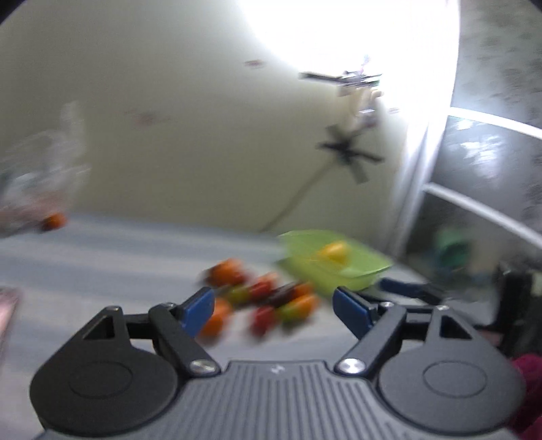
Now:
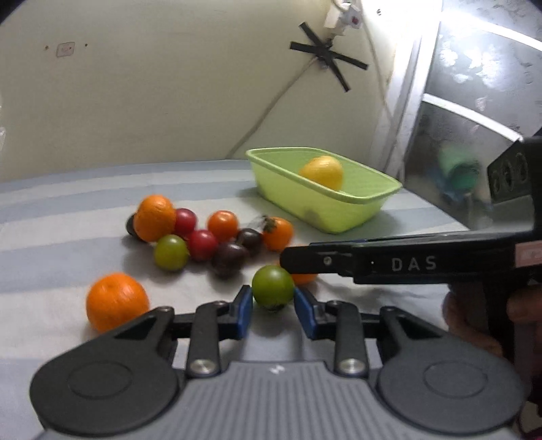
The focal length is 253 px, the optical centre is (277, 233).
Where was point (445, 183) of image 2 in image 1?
[438, 260]
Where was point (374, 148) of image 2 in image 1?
[381, 229]
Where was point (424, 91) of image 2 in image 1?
[424, 182]
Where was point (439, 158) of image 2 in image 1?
[434, 240]
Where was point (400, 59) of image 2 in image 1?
[406, 153]
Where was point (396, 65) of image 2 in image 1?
[402, 158]
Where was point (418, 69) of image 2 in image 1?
[420, 162]
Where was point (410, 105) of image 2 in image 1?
[411, 194]
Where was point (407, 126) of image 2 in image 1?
[408, 212]
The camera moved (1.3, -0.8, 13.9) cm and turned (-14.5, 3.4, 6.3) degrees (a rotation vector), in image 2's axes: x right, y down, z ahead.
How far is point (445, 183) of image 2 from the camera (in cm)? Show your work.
In image 1: (438, 260)
Lens distortion: too large to triangulate
Depth ≈ 54.6 cm
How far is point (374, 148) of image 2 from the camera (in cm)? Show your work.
In image 1: (381, 229)
Lens distortion: too large to triangulate
Depth ≈ 65.5 cm
